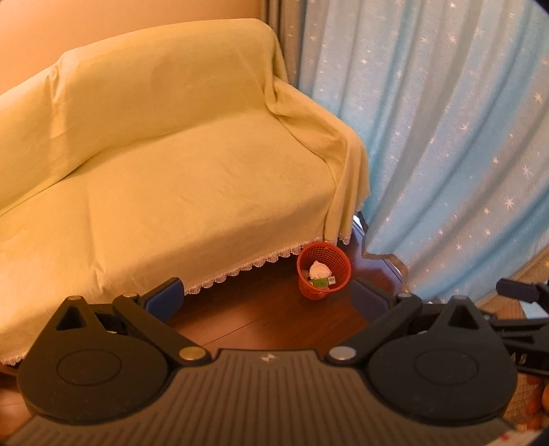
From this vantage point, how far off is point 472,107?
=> around 53.0 cm
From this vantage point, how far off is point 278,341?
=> around 100.5 cm
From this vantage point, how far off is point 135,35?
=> around 60.9 cm
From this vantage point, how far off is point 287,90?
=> around 101.5 cm
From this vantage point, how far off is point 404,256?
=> around 115.7 cm
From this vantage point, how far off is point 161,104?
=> around 82.4 cm
